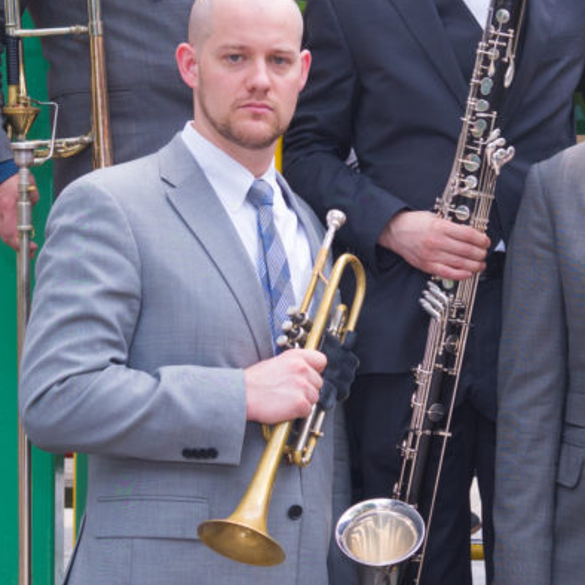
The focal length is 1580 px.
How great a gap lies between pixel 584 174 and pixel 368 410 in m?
0.66

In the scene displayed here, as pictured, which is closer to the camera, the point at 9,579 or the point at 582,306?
the point at 582,306

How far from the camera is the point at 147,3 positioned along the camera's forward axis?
3.25 m

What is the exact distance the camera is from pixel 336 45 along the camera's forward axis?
3160mm

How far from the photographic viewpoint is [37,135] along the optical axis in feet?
11.3

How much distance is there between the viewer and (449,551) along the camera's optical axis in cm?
316

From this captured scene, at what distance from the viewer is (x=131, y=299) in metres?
2.54

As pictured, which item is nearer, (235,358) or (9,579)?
(235,358)

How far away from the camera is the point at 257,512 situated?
2441 mm

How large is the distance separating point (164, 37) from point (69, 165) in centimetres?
34

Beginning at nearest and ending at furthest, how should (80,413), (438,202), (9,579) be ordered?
1. (80,413)
2. (438,202)
3. (9,579)

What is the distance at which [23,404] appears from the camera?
253cm

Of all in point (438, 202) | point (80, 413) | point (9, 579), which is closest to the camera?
point (80, 413)

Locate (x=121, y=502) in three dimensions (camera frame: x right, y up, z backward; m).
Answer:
(-0.27, -0.33, -2.56)

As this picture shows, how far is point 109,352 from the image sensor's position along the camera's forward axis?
2481 millimetres

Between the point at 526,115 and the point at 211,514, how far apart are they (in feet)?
3.65

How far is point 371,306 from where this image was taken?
3119 mm

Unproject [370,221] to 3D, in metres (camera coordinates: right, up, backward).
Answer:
(0.15, 0.14, -3.04)

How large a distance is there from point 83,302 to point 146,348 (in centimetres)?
14

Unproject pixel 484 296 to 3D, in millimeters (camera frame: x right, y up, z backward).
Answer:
(384, -8, -3144)

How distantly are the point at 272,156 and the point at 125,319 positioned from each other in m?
0.42

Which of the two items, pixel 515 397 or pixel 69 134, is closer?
pixel 515 397

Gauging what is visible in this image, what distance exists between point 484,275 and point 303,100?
51cm
